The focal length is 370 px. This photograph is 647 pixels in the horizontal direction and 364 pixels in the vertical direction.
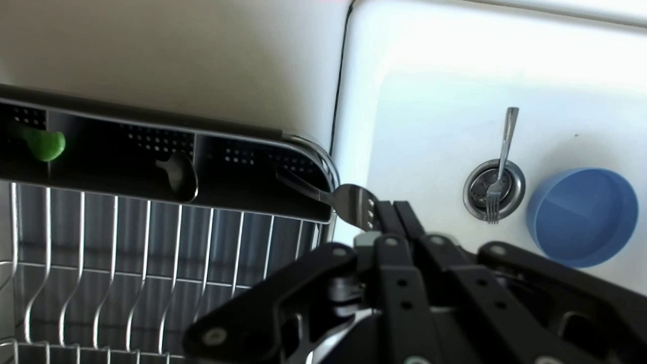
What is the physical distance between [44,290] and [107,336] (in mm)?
79

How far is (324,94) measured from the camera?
1.321 feet

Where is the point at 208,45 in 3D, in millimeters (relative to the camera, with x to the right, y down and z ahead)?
(-121, -143, 382)

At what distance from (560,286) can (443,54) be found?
21.41 inches

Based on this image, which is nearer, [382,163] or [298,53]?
[298,53]

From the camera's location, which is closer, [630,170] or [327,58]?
[327,58]

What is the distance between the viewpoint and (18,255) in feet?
1.217

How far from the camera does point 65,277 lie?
0.380m

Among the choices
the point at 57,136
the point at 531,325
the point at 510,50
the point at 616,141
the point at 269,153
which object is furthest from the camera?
the point at 616,141

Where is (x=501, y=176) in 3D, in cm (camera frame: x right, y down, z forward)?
(30.8, -1.3, 65.1)

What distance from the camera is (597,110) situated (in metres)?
0.630

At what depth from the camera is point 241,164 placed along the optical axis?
1.166ft

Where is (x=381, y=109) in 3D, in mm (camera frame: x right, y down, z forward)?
(89, -119, 592)

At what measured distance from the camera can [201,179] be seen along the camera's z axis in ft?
0.938

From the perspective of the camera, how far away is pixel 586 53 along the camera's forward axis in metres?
0.404

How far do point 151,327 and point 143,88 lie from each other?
25.3 cm

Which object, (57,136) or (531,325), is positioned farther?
(57,136)

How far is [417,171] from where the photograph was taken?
63.1 centimetres

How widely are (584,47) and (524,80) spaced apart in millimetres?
209

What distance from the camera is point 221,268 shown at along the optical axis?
39.0cm

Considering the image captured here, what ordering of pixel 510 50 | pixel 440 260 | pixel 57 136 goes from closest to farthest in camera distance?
pixel 440 260
pixel 57 136
pixel 510 50

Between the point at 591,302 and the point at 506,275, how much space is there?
0.022 meters

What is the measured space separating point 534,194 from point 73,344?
69.9 cm
